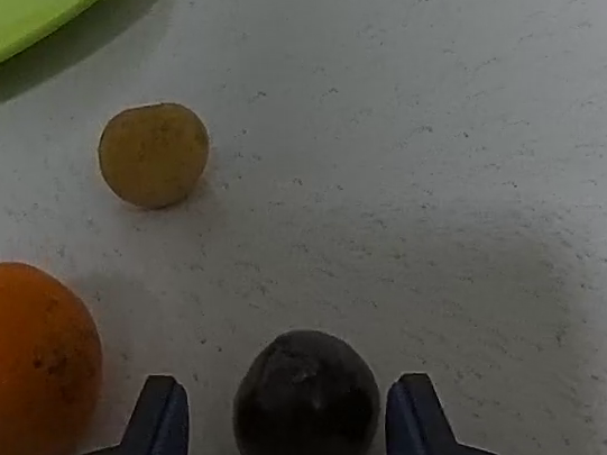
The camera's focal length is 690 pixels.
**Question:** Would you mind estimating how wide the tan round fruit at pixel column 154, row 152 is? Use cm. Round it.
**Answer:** Approximately 3 centimetres.

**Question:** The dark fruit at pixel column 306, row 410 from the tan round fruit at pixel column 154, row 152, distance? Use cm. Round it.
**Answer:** About 8 centimetres.

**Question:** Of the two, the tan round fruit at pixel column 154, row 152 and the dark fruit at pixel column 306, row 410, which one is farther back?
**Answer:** The tan round fruit is further.

